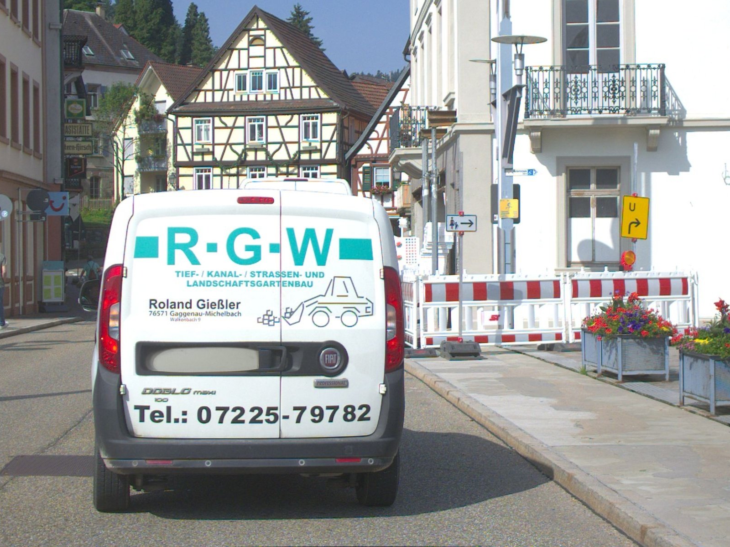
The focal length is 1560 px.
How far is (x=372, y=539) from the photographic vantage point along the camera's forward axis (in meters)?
8.25

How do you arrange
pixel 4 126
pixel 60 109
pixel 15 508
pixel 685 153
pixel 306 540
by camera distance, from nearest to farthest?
pixel 306 540
pixel 15 508
pixel 685 153
pixel 4 126
pixel 60 109

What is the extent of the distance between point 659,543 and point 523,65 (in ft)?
53.4

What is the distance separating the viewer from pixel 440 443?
12340 millimetres

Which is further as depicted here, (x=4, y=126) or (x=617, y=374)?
(x=4, y=126)

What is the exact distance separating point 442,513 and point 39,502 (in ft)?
7.99

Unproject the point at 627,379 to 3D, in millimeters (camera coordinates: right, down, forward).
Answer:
(2829, 1141, 16914)

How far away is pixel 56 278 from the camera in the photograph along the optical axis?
148 ft

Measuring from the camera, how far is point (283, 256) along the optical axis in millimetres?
8389

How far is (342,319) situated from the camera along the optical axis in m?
8.41

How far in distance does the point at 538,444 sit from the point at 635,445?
2.32ft

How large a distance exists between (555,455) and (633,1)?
1786cm

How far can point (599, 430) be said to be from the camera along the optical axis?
1244 centimetres

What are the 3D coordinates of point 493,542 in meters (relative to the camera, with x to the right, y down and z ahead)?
(0.67, 1.39, 8.14)

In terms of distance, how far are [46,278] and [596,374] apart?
91.6 ft

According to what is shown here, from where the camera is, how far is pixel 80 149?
46770 mm

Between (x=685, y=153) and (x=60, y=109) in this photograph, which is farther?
(x=60, y=109)

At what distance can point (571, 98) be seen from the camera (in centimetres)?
2742

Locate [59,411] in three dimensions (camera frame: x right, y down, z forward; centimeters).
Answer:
(-288, 129, 1472)

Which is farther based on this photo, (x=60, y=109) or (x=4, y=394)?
(x=60, y=109)

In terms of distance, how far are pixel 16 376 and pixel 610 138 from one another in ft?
40.9

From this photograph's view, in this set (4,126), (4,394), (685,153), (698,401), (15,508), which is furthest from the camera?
(4,126)

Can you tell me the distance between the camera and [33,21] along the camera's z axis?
40.6m
